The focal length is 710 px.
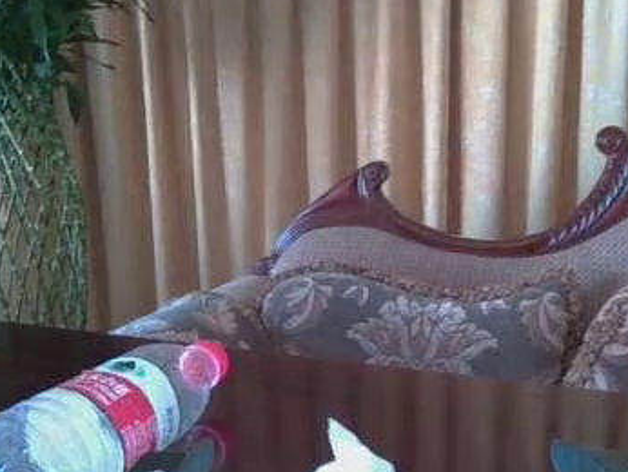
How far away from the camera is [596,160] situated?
205.7 centimetres

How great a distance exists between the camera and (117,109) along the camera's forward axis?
2724 mm

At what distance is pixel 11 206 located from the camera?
203.6 cm

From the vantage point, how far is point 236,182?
259.3 centimetres

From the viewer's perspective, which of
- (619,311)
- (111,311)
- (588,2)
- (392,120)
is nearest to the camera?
(619,311)

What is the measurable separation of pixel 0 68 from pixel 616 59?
5.569 ft

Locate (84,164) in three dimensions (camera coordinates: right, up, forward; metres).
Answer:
(-0.875, 0.270, 2.794)

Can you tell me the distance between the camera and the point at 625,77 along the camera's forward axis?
6.492ft

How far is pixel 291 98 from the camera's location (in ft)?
8.10

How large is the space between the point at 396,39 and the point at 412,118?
25.1 cm

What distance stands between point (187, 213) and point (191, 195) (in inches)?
2.91

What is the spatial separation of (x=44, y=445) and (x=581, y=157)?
6.621 ft

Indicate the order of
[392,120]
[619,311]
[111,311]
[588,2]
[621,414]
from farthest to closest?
[111,311]
[392,120]
[588,2]
[619,311]
[621,414]

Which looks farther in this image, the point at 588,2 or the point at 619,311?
the point at 588,2

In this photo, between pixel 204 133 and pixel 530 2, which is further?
pixel 204 133

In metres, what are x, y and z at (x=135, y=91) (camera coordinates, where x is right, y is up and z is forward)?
(-0.655, 0.529, 2.703)

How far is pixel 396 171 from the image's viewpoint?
2.33 metres

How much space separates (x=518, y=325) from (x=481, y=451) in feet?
3.54

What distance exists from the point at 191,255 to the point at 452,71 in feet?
3.86

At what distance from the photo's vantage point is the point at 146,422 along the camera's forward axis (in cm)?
38.9

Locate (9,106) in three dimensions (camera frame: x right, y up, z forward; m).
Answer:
(-0.834, 0.354, 2.025)

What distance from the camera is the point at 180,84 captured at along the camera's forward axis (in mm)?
2623

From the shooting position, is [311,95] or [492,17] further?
[311,95]
